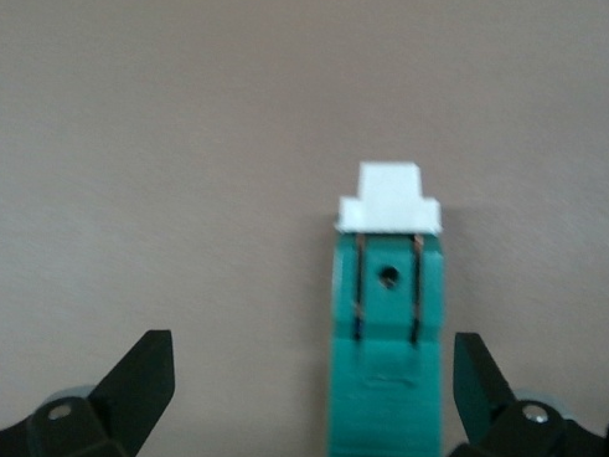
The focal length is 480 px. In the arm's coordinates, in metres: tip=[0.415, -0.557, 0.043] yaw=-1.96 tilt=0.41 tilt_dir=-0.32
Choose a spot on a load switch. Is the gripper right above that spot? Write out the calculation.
Load switch: at (387, 373)
Spot straight below the gripper: (325, 354)
Gap right in the picture ≈ 0.026 m
Gap up in the picture ≈ -0.006 m
Picture right, in the arm's axes = (cos(yaw), sin(yaw)) = (cos(-1.96), sin(-1.96)) = (-0.379, -0.925)
Picture up, in the arm's axes = (-sin(yaw), cos(yaw)) = (0.925, -0.379)
Move = gap right × picture right + gap up × picture up = 0.026 × (-0.379, -0.925) + (-0.006) × (0.925, -0.379) = (-0.015, -0.022) m
Goal = tip + move = (0.415, -0.557) + (-0.015, -0.022) = (0.400, -0.579) m
Length of the move = √((-0.015)² + (-0.022)²) = 0.027 m
Lined up (within 0.02 m)? 0.027 ≥ 0.02, so no
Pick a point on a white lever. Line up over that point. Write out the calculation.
White lever: at (390, 201)
Spot straight below the gripper: (325, 354)
Gap right in the picture ≈ 0.029 m
Gap up in the picture ≈ 0.057 m
Picture right, in the arm's axes = (cos(yaw), sin(yaw)) = (cos(-1.96), sin(-1.96)) = (-0.379, -0.925)
Picture up, in the arm's axes = (-sin(yaw), cos(yaw)) = (0.925, -0.379)
Move = gap right × picture right + gap up × picture up = 0.029 × (-0.379, -0.925) + 0.057 × (0.925, -0.379) = (0.042, -0.048) m
Goal = tip + move = (0.415, -0.557) + (0.042, -0.048) = (0.457, -0.605) m
Length of the move = √(0.042² + (-0.048)²) = 0.064 m
Lined up already (within 0.02 m)? 0.064 ≥ 0.02, so no
